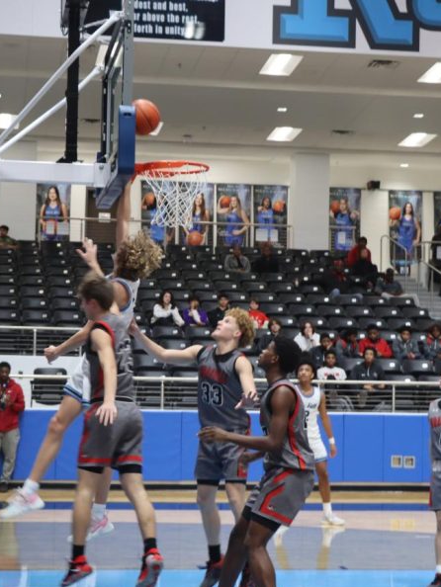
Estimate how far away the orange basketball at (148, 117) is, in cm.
828.1
